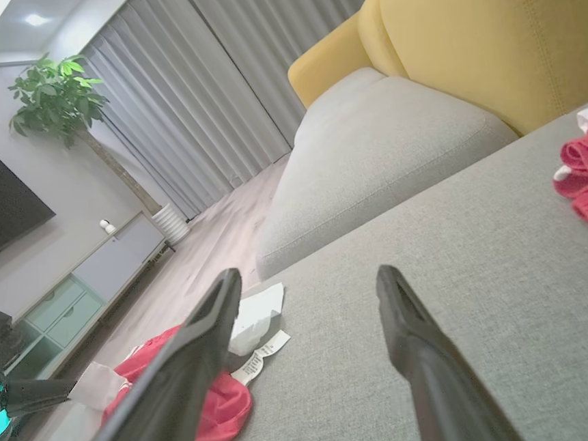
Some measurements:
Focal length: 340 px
Is the gap between the camera and the yellow backrest at pixel (x=515, y=40) smaller than 100cm? (yes/no) Yes.
Depth estimate for the point at (x=14, y=147), please. [cm] Number only. 285
Say how far the yellow backrest at pixel (x=515, y=40) is from the point at (x=184, y=7). [cm] Number only. 376
From this vantage point, how far off is the point at (x=184, y=7)? [cm] Number only. 346
How much distance separates the camera from the point at (x=381, y=32)? [cm] Number only. 152
whats closer to the camera the point at (x=384, y=20) or the point at (x=182, y=62) point at (x=384, y=20)
